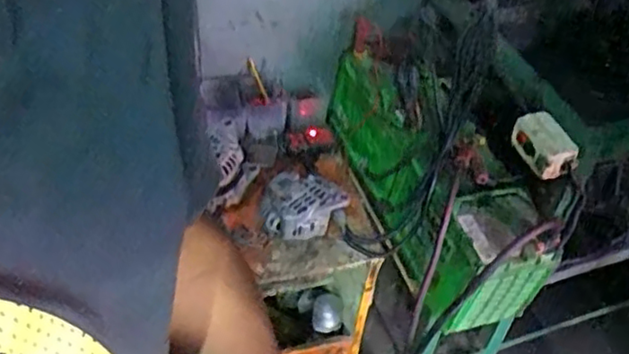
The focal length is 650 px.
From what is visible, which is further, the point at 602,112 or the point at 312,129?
the point at 312,129

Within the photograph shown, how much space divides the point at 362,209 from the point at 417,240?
0.478ft

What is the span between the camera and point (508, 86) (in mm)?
1308

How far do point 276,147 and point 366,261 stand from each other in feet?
1.11

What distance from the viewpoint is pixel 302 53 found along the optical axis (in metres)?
1.41

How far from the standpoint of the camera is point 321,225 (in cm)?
123.1

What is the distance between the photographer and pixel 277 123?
4.612 feet

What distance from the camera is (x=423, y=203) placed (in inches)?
49.65

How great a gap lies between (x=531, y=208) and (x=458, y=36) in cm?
39.8

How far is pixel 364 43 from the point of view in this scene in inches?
53.64

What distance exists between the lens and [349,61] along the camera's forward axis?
55.05 inches

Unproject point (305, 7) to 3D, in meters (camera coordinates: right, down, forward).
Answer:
(-0.018, -0.345, 1.329)

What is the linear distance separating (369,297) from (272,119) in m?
0.43

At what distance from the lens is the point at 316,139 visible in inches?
56.47

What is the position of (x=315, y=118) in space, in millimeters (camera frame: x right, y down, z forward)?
(2, -132, 1461)

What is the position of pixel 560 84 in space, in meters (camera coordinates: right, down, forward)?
(0.471, -0.178, 1.247)

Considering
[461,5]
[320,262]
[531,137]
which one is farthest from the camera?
[461,5]

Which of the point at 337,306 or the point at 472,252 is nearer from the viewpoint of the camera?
the point at 472,252

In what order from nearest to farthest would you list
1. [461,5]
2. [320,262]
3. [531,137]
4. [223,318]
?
[223,318], [531,137], [320,262], [461,5]

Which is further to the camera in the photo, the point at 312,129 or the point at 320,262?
the point at 312,129

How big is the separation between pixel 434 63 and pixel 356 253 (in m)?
0.44

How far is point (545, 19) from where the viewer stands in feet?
4.10

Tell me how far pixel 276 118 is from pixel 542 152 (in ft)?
1.89
